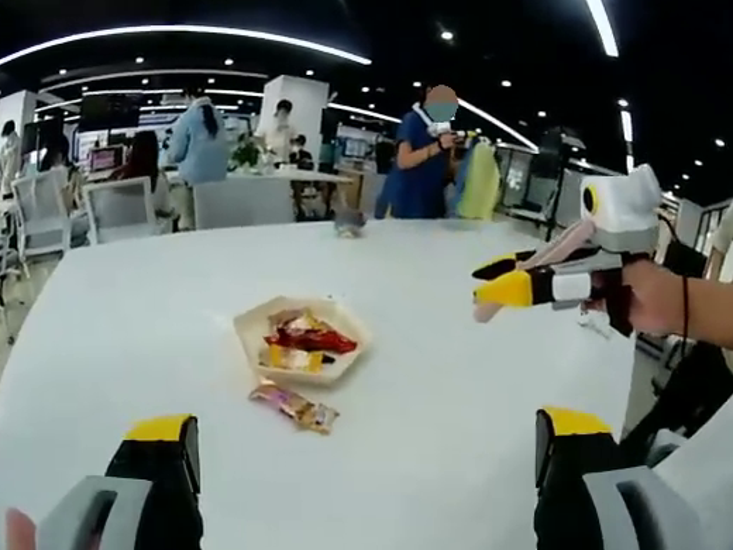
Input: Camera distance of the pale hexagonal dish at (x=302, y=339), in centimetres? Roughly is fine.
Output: 43
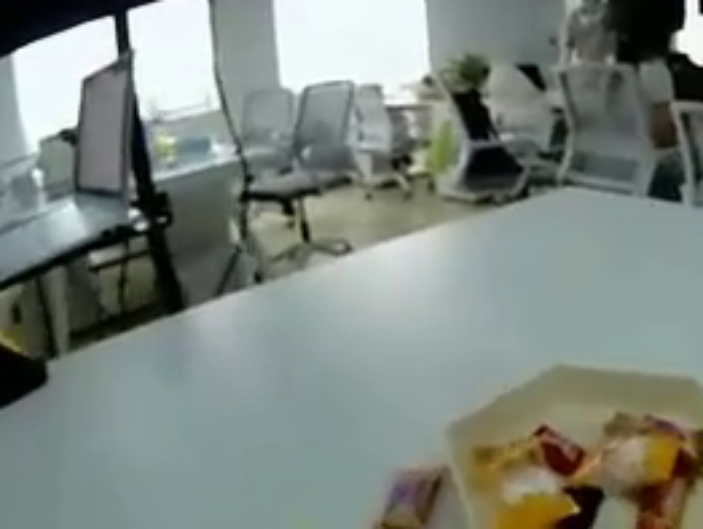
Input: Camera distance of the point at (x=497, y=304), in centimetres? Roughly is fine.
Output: 62
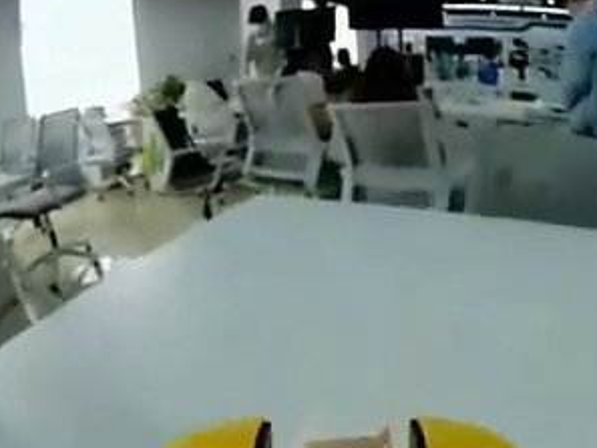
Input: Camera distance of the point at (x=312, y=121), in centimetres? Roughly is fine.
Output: 198
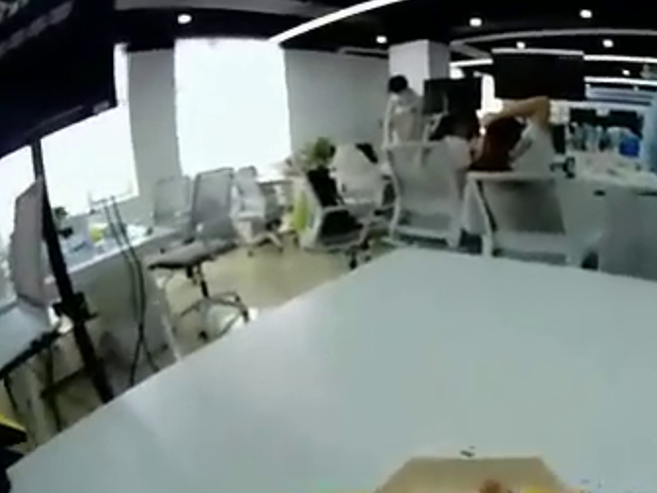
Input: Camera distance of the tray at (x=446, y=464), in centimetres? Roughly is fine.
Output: 31
